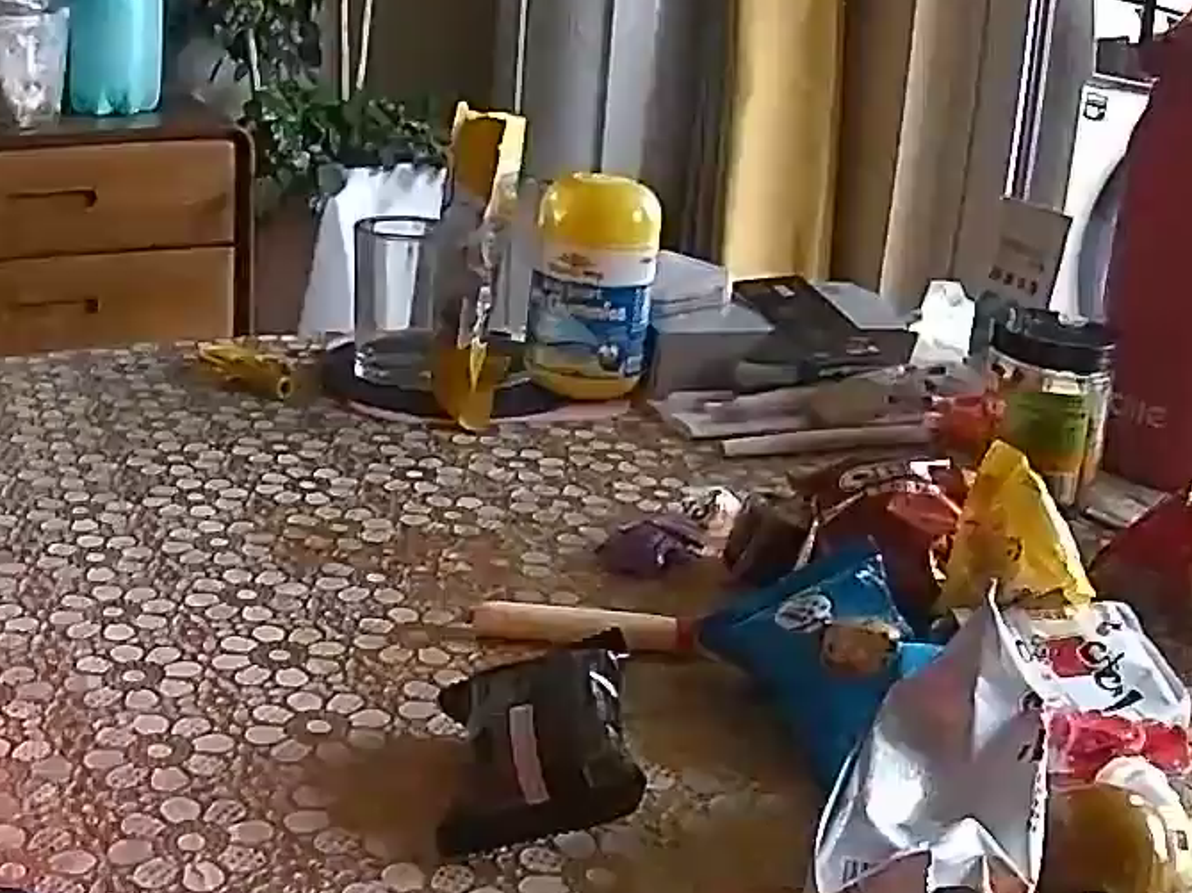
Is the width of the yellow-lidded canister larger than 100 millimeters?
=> no
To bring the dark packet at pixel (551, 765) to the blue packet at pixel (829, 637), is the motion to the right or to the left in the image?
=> right
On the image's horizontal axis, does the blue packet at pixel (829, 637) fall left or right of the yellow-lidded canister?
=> right
